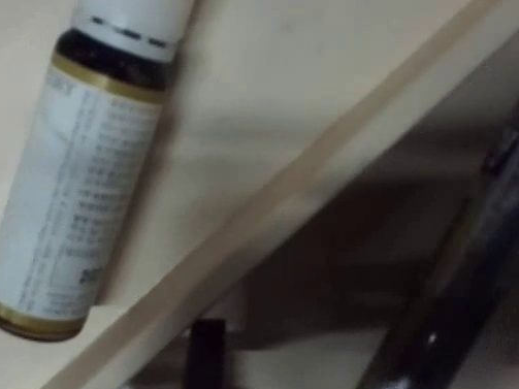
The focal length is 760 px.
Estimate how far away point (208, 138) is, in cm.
16.8
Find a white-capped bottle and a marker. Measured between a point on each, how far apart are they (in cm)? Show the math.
White-capped bottle: pixel (72, 158), depth ≈ 14.9 cm
Marker: pixel (455, 282), depth ≈ 16.5 cm
Difference in the image plane ≈ 8.3 cm
Depth difference = 16.5 - 14.9 = 1.6 cm
Total distance = √(difference in the image plane² + depth difference²) = √(8.3² + 1.6²) = 8.5 cm
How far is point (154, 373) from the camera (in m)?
0.18
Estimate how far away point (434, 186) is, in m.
0.17
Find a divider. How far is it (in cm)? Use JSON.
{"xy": [290, 181], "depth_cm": 16.5}
